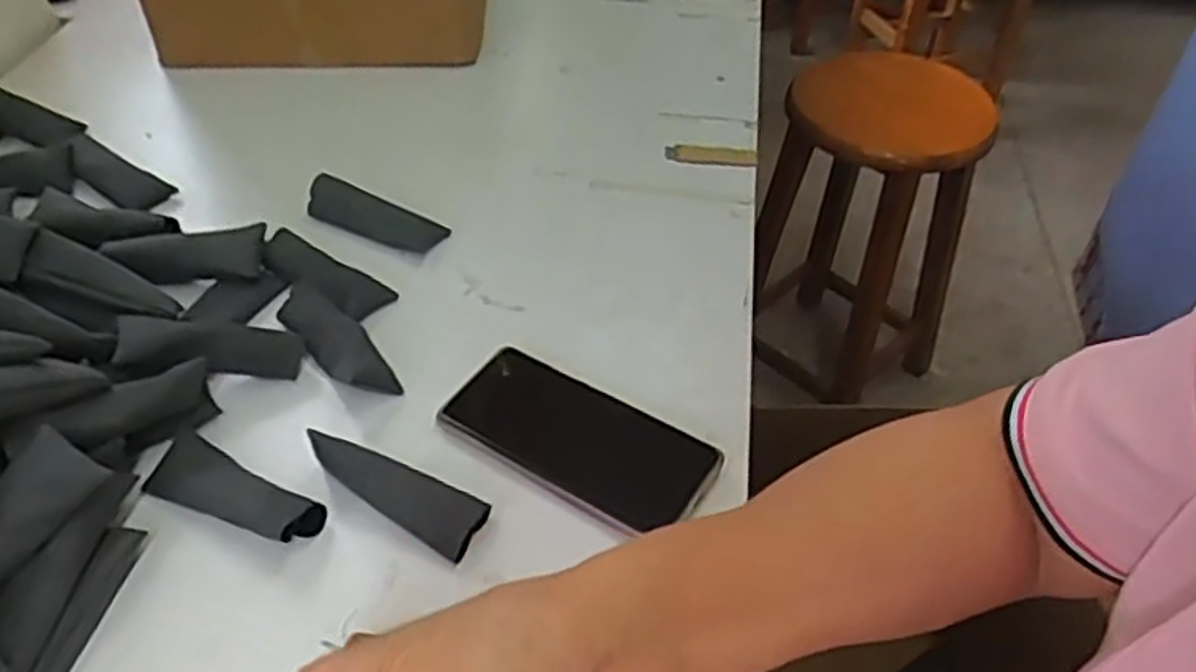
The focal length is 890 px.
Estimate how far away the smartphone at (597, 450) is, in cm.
53.2
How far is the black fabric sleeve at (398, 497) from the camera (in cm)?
49.5
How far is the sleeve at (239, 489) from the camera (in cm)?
49.4
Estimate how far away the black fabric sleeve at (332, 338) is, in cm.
56.9
